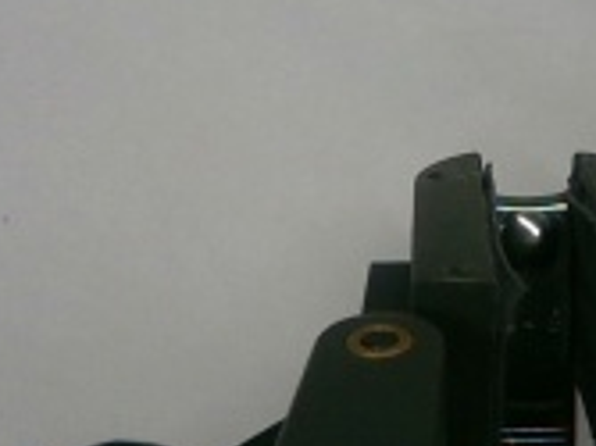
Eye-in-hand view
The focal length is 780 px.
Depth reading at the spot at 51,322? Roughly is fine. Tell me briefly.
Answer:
I'd say 14cm.
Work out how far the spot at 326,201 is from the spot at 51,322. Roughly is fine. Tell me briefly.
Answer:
I get 5cm.
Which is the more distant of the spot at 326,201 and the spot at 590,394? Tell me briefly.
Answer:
Looks like the spot at 326,201.
